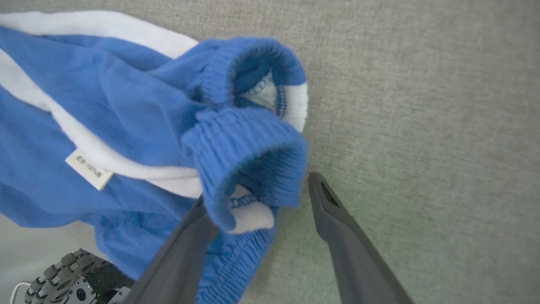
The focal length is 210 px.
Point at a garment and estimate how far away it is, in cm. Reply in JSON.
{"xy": [211, 100], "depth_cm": 7.2}
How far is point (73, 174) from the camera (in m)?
0.104
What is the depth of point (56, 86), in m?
0.098
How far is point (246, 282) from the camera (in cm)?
10.2
